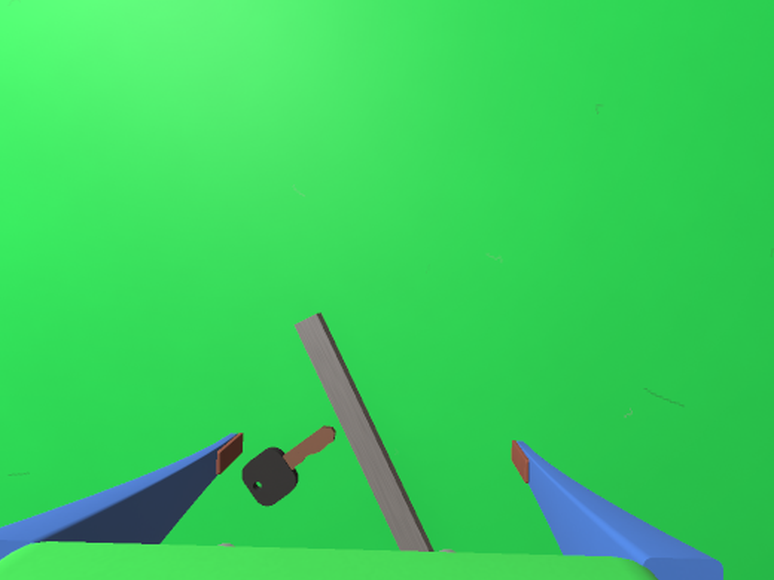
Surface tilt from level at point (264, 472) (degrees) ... 0°
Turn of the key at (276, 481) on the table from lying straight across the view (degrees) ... 37°
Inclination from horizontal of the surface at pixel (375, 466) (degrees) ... 0°
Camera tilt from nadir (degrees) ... 9°
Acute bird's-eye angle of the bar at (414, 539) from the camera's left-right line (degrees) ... 64°
